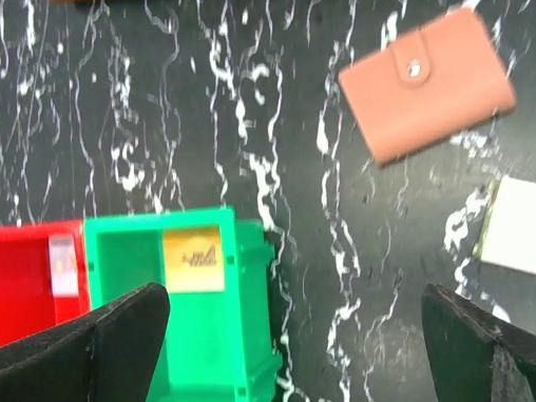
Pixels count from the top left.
Prompt: In this wrist photo, which way must the wallet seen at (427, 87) be shifted sideways to sit at the horizontal centre?
Response: left

Prompt: Which way must the wallet move to reach the red bin seen at (23, 261), left or right?
Response: left

Prompt: Take the wallet as the reference point: in the frame, is the red bin seen at (23, 261) up or down from it?
Response: down

Prompt: Moving 7 cm along the pointing direction, do the gripper's fingertips undershoot the red bin seen at (23, 261)? True or false?
Response: true

Prompt: Determine whether a 9 cm forward translation of the gripper leaves the fingertips short of the point level with the wallet. True or false?
Response: true

